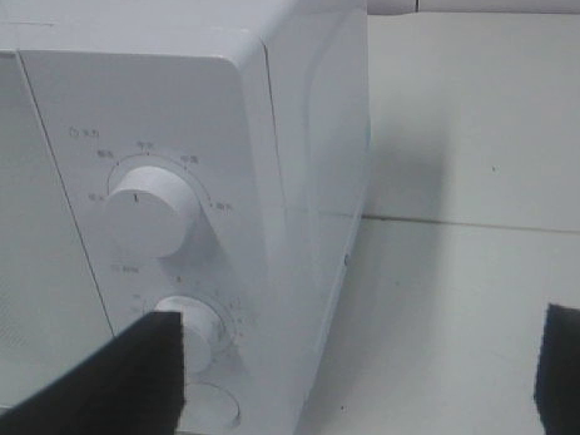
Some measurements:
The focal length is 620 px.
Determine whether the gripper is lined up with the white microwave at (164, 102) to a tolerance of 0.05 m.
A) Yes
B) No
B) No
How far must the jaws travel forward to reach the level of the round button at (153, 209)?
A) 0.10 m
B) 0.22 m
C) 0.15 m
C) 0.15 m
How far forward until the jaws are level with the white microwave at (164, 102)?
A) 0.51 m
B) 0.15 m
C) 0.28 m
B) 0.15 m
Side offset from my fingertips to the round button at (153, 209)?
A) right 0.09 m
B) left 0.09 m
B) left 0.09 m
